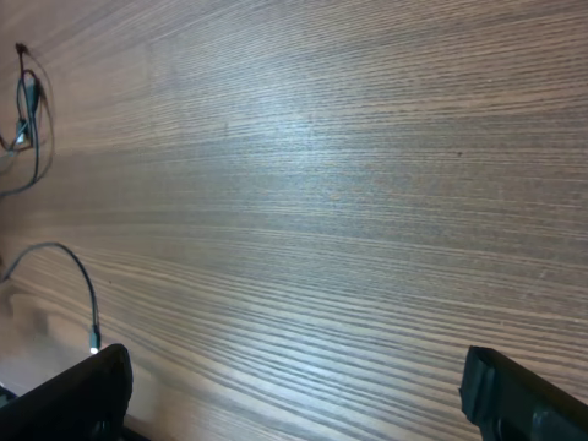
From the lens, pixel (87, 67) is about 0.464 meters away.
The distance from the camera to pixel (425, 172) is 0.261 meters.
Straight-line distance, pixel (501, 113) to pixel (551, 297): 0.112 meters.
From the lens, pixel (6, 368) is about 0.722 meters away.
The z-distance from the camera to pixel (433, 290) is 0.267 meters.
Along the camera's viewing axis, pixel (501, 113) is 0.231 meters out.
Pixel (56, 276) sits 0.567 meters from the camera.
